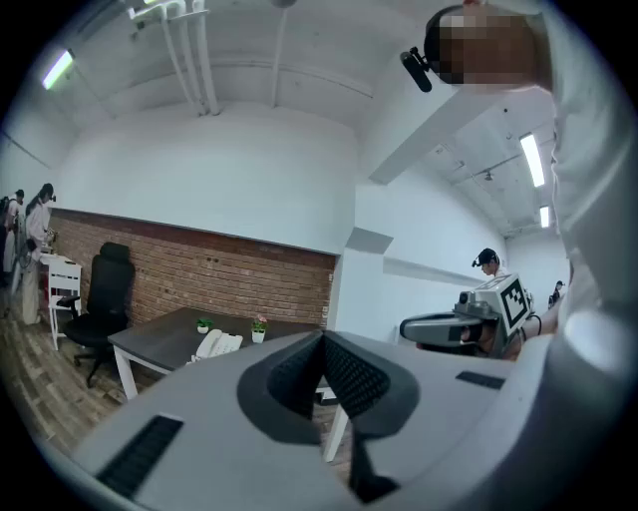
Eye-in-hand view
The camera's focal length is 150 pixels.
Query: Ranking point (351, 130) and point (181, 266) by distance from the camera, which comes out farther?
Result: point (351, 130)
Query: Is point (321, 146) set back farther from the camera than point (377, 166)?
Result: yes
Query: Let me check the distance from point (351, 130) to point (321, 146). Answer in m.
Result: 0.60
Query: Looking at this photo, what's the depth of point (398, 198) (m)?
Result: 1.56
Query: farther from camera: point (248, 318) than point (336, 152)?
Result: no
